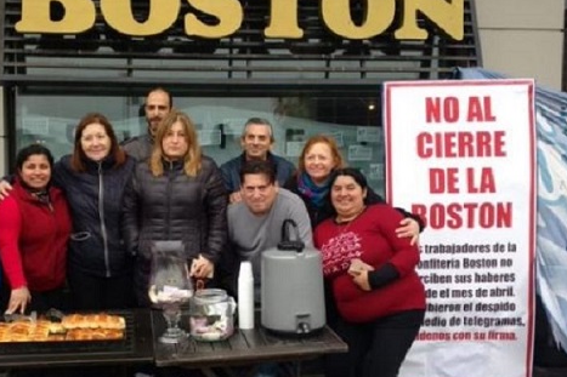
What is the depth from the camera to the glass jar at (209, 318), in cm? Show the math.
Opposite edges: (213, 288), (213, 342)
Real size parallel to the image plane ~ 25.4 cm
Size in pixels = 342 - 288 = 54 px
Focal length ~ 690 px
Distance from the camera = focal length * real size / size in pixels = 690 * 25.4 / 54 = 324.6 cm
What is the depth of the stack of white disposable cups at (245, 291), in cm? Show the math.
Opposite edges: (245, 261), (246, 330)
Real size parallel to the image plane ~ 34.2 cm
Size in pixels = sqrt((246 - 245)**2 + (330 - 261)**2) = 69 px
Distance from the camera = focal length * real size / size in pixels = 690 * 34.2 / 69 = 342.0 cm
